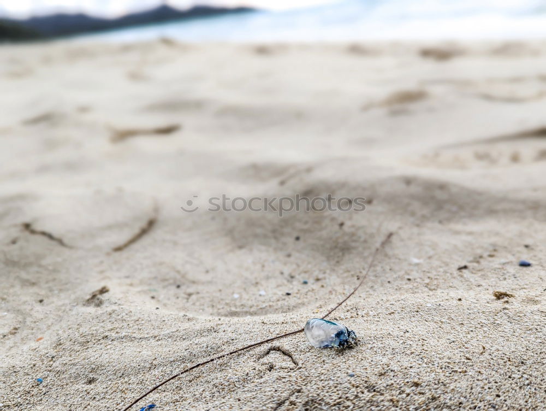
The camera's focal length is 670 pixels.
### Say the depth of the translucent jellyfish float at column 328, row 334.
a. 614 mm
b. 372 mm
b.

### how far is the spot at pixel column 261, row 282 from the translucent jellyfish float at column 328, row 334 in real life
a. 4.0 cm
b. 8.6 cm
b.

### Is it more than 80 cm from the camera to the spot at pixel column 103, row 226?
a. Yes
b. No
b.

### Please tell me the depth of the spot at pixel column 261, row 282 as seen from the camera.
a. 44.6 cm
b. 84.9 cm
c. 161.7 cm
a.

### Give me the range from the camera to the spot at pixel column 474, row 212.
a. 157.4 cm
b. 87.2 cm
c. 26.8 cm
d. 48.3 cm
d.

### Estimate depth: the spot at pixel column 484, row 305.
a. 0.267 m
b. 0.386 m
b.

